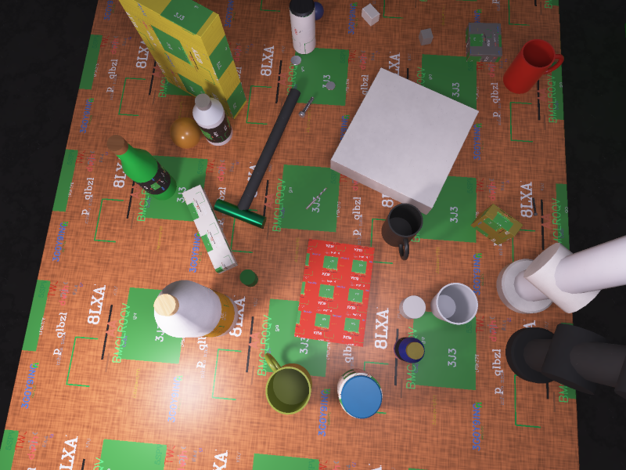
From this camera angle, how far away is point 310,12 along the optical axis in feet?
3.008

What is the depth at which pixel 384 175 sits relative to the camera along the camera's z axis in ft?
3.014

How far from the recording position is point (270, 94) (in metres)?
1.024

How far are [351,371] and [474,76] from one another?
2.342 feet

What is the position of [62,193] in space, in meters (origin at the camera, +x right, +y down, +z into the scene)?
(-0.551, -0.092, 0.981)

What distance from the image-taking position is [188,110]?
101.9cm

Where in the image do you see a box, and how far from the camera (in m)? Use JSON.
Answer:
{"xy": [189, 48], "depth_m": 0.799}

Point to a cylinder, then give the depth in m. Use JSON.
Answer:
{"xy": [249, 278], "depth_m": 0.890}

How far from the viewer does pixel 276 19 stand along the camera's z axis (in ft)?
3.500

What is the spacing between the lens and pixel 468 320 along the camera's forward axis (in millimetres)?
810

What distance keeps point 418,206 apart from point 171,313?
54.8cm

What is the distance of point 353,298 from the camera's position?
899mm

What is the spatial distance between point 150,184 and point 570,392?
3.012 feet

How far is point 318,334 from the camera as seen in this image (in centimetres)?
88.5

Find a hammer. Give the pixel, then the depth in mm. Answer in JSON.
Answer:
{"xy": [260, 169], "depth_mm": 957}

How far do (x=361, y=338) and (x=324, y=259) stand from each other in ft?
0.569

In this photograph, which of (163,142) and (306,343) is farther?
(163,142)

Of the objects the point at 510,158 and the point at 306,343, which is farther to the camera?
the point at 510,158

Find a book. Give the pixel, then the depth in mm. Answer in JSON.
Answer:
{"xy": [335, 292], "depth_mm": 902}

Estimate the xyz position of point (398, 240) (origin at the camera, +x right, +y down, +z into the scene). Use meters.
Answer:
(0.170, 0.012, 0.881)
